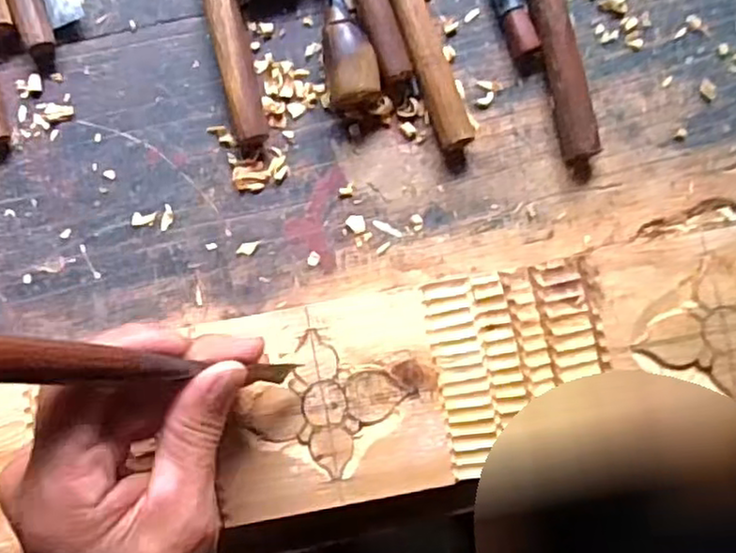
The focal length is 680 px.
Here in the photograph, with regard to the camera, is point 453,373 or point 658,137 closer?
point 453,373

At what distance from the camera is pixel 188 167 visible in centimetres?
35.9

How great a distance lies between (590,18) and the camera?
0.389 metres

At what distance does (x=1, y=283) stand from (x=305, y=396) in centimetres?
17.6

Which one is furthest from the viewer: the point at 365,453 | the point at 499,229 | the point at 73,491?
the point at 499,229

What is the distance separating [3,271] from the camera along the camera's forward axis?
13.61 inches

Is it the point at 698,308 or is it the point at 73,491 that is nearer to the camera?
the point at 73,491

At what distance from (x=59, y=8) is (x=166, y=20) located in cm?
5.8

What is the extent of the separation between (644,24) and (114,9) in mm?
296

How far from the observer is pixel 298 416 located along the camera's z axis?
0.330 m

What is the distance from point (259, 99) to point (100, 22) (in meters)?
0.101

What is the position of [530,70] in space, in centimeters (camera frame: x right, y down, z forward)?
(8.8, -11.5, 38.3)

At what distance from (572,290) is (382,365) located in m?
0.103

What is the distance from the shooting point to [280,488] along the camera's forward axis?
1.090 feet

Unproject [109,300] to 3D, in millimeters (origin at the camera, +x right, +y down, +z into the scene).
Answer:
(-141, 13, 352)

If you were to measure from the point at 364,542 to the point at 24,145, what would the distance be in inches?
13.15

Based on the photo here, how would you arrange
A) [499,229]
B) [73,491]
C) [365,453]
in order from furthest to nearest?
[499,229]
[365,453]
[73,491]

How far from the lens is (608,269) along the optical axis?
0.352 m

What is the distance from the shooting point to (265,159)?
36.2cm

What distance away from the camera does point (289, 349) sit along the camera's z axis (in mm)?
332

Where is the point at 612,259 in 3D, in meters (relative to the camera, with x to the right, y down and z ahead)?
(0.119, -0.009, 0.352)

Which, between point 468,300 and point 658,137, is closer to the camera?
point 468,300

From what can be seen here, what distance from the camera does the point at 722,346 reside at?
35.7cm
